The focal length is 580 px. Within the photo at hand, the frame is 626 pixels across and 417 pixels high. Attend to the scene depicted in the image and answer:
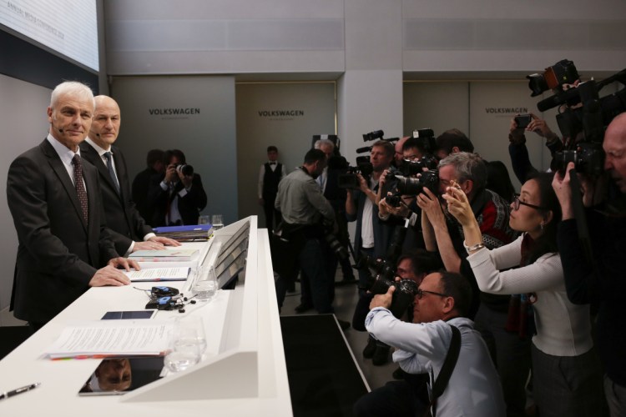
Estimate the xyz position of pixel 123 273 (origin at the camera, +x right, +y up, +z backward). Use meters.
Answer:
(-0.74, -0.26, -2.28)

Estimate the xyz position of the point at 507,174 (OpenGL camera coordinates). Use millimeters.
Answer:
(1151, 201, -3445)

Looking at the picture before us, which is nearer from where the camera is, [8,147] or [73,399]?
[73,399]

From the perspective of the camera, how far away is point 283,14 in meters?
7.13

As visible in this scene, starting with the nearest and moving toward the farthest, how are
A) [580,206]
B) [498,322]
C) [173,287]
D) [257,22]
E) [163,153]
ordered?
[580,206], [173,287], [498,322], [163,153], [257,22]

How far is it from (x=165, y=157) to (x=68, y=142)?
2.65 m

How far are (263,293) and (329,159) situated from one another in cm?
310

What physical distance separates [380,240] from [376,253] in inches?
5.2

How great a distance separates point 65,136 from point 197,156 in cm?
484

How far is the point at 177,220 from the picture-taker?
4984 mm

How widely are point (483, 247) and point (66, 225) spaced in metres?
1.64

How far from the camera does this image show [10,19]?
4223mm

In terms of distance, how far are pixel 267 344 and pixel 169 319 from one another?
0.38m

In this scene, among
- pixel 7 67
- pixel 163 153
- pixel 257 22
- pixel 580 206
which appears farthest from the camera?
pixel 257 22

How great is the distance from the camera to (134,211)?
3293 mm

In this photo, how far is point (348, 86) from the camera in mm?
7246

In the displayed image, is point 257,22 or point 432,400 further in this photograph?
point 257,22

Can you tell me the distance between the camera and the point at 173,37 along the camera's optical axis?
6.99m

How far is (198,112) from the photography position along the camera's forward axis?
719cm

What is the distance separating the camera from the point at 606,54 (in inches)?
295

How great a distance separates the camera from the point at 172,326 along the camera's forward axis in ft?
5.26

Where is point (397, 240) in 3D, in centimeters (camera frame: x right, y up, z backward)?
(51, -20, -353)
